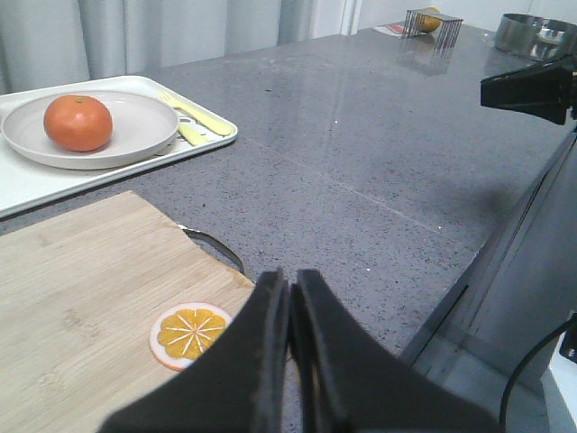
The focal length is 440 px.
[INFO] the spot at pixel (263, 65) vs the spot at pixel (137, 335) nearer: The spot at pixel (137, 335).
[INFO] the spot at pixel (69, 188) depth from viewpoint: 17.4 in.
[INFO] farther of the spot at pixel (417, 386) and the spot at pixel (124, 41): The spot at pixel (124, 41).
